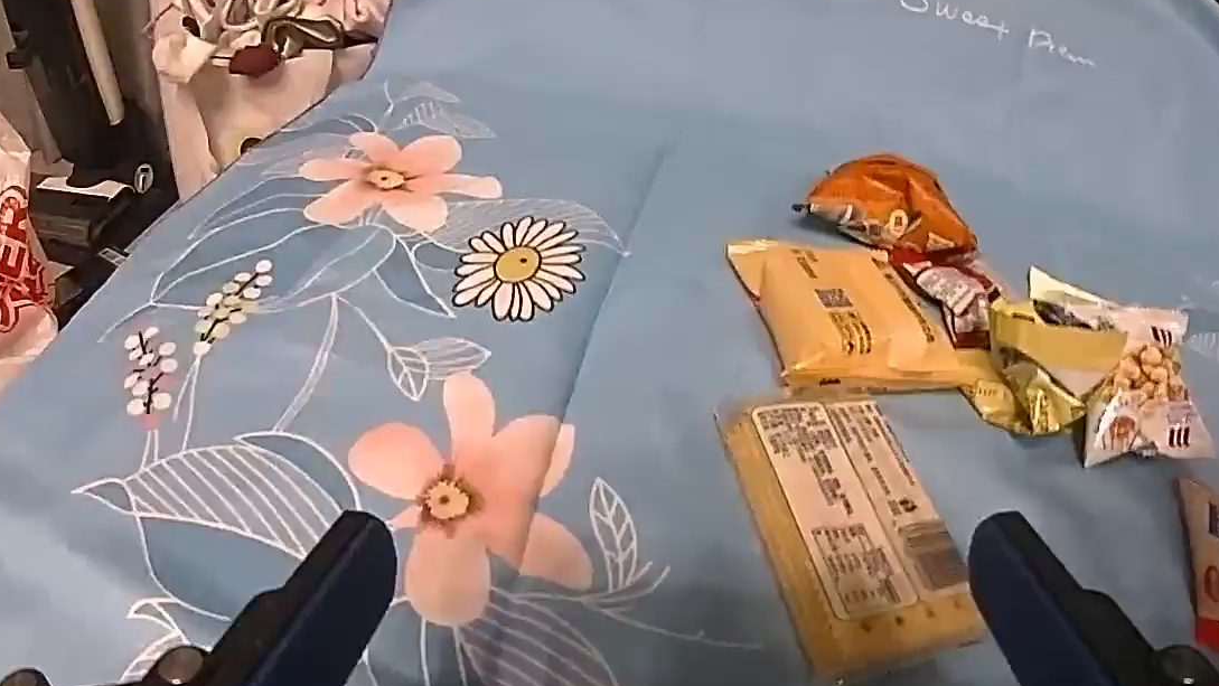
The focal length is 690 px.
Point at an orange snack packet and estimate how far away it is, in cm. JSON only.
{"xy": [884, 198], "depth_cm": 31.4}
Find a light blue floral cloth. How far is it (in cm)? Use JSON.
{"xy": [461, 310], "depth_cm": 26.1}
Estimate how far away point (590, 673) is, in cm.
16.2
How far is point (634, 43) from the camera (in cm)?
46.6
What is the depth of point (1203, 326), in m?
0.31
